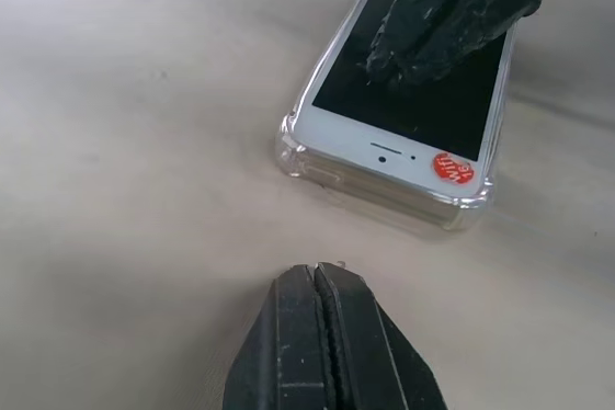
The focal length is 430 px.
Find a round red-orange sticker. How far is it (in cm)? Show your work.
Location: (452, 170)
Edges: (433, 160), (471, 179)
Apparent span = √((471 - 433)² + (179 - 160)²) = 42 px
Real span ≈ 1.1 cm
Depth = focal length · real span / apparent span = 430 · 1.1 / 42 = 11.3 cm
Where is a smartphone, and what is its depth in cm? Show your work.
Location: (412, 150)
Edges: (306, 86), (498, 132)
Apparent span = √((498 - 306)² + (132 - 86)²) = 197 px
Real span ≈ 5.7 cm
Depth = focal length · real span / apparent span = 430 · 5.7 / 197 = 12.4 cm
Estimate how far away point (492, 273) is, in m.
0.12
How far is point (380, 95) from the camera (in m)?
0.13
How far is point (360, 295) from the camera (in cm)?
7.5
